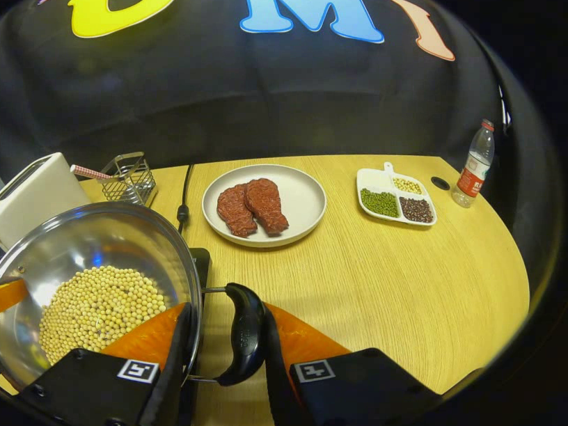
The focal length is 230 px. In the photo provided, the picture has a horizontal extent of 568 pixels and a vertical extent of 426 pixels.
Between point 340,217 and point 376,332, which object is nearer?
point 376,332

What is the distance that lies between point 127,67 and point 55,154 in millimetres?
280

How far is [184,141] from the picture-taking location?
18.87 inches

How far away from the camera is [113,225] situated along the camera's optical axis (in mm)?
193

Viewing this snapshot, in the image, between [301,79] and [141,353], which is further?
[301,79]

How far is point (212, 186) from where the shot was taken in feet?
1.228

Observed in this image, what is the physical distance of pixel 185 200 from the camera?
1.267ft

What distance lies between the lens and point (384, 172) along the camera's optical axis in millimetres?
462

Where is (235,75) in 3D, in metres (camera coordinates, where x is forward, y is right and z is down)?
(0.391, -0.082, -0.338)

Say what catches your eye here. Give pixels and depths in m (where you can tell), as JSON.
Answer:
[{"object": "plate", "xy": [303, 197], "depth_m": 0.402}, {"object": "water bottle", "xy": [474, 163]}, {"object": "wooden table", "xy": [405, 284], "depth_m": 0.268}]

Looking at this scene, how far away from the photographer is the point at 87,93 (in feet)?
1.019

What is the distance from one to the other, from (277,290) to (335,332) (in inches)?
3.82

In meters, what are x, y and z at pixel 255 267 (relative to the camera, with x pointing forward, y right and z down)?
(0.293, -0.036, 0.084)

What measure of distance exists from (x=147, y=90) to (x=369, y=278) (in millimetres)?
594

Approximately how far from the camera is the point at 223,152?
20.46 inches

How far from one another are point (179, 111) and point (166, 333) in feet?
1.662

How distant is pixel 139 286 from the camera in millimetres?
182

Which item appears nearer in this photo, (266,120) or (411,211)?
(411,211)
